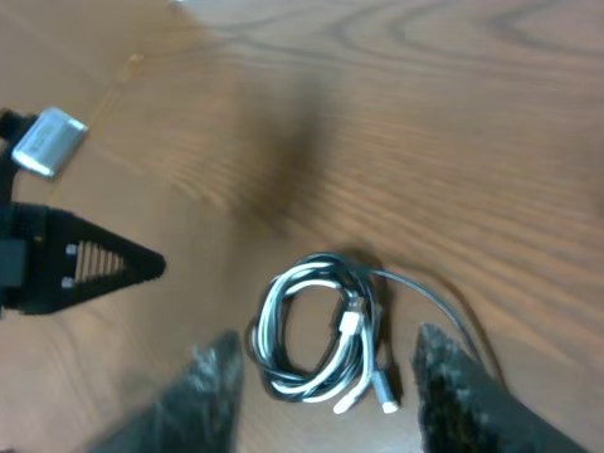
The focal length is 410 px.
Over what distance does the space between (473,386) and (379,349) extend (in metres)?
0.236

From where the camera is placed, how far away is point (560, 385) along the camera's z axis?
22.3 centimetres

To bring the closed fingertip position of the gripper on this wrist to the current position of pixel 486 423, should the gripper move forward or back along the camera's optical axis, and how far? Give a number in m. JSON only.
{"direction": "back", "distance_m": 0.035}

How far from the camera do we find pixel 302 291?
0.359 meters

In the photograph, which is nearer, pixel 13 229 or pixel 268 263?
pixel 13 229

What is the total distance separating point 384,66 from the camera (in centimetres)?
41.2

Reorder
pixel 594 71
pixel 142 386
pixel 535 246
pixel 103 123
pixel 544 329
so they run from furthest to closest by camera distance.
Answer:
1. pixel 103 123
2. pixel 142 386
3. pixel 594 71
4. pixel 535 246
5. pixel 544 329

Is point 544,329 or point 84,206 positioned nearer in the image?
point 544,329

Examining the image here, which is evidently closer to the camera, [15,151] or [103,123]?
[15,151]

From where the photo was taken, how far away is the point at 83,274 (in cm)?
27.7

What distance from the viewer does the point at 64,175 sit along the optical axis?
82.6cm

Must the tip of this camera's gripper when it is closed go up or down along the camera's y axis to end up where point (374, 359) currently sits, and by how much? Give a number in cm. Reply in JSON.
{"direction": "down", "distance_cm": 5.8}

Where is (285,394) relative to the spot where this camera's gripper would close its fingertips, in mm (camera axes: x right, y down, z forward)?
(-17, 93, 216)

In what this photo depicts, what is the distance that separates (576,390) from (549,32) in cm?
27.0

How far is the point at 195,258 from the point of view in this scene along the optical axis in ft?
1.535

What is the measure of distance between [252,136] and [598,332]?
0.397m

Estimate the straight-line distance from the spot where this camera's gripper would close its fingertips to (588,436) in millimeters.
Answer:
201

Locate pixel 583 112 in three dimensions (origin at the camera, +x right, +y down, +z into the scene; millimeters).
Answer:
(197, -80, 275)

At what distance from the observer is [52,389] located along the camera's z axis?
1.756 ft

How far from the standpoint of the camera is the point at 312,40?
20.00 inches

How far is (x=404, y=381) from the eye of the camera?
27.6cm

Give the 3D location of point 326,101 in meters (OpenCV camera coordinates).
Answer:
(0.027, -0.137, 0.445)

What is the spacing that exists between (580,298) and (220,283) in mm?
315

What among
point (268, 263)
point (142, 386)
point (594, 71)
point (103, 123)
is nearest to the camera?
point (594, 71)

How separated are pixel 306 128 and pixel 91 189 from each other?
0.467 meters

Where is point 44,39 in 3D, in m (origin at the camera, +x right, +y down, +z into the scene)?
(-0.480, -0.349, 0.777)

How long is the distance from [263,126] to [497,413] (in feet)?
1.527
